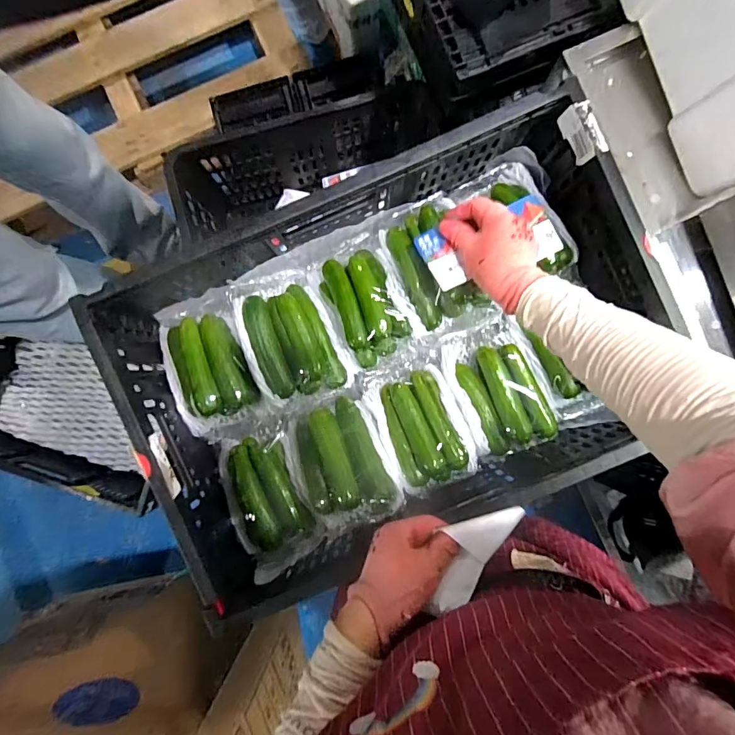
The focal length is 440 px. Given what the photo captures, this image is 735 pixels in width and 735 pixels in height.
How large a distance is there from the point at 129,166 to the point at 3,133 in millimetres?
518

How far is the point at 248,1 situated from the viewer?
45.17 inches

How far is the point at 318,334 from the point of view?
0.569 m

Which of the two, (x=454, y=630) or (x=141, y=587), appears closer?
(x=454, y=630)

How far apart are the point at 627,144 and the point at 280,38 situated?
1015mm

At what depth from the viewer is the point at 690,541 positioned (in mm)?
276

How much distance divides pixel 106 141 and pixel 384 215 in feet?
2.973

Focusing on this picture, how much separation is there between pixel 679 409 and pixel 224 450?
0.507 meters

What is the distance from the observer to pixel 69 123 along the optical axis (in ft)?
2.524

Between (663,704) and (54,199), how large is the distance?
108.2 cm

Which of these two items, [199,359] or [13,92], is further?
[13,92]

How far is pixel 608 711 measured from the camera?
8.07 inches

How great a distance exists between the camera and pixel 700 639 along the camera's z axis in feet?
0.712

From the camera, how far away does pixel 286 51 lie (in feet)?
3.650

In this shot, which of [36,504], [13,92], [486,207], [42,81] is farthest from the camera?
[36,504]

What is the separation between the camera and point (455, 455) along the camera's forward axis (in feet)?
1.755

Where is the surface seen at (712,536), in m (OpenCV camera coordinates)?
(0.205, 0.100, 0.261)

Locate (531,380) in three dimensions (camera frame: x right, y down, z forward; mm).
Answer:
(207, 16, 555)

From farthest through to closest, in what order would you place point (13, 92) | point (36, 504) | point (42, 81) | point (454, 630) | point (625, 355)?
1. point (36, 504)
2. point (42, 81)
3. point (13, 92)
4. point (625, 355)
5. point (454, 630)

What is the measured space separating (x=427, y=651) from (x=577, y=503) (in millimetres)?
958

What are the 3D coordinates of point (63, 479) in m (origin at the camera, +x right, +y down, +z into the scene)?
(-0.811, 0.298, 1.173)

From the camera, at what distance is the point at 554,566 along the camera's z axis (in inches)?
18.67
